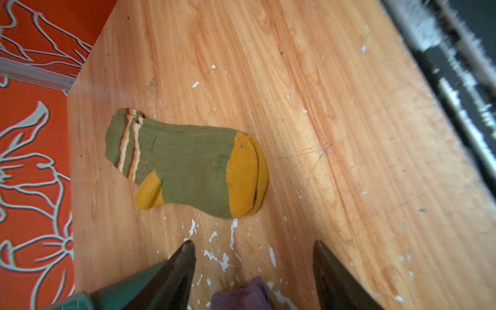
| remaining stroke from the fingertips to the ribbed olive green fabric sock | 4 inches |
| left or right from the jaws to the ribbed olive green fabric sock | left |
